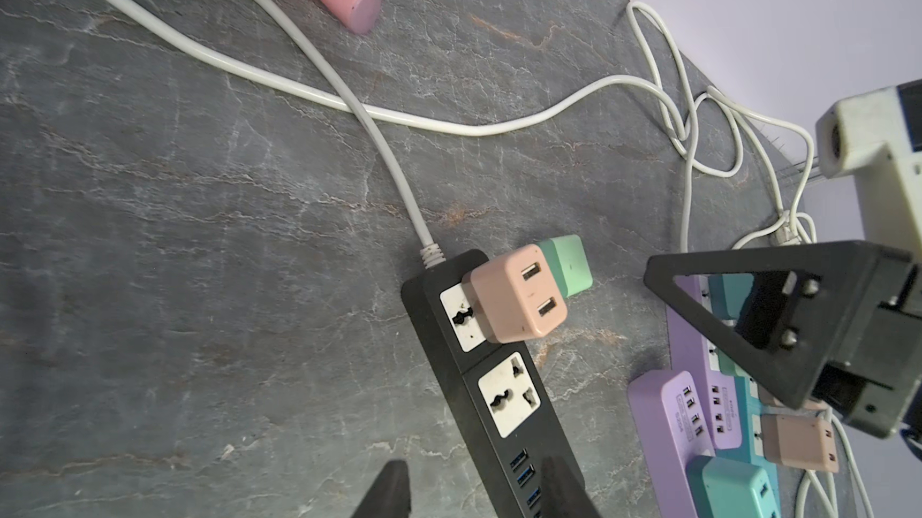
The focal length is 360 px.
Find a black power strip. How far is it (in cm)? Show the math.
Location: (485, 372)
Edges: (455, 418), (540, 381)
Span in pixels = √((540 − 455)² + (418 − 381)²) = 93 px
Real span ≈ 5.6 cm
Depth = focal length × real span / span in pixels = 360 × 5.6 / 93 = 21.7 cm
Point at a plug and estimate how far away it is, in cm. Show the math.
Location: (517, 297)
Edges: (497, 257), (534, 338)
Span in pixels = √((534 − 497)² + (338 − 257)²) = 89 px
Real span ≈ 4.1 cm
Depth = focal length × real span / span in pixels = 360 × 4.1 / 89 = 16.6 cm
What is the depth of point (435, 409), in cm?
21.7
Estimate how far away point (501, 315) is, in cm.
18.5
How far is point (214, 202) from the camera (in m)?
0.180
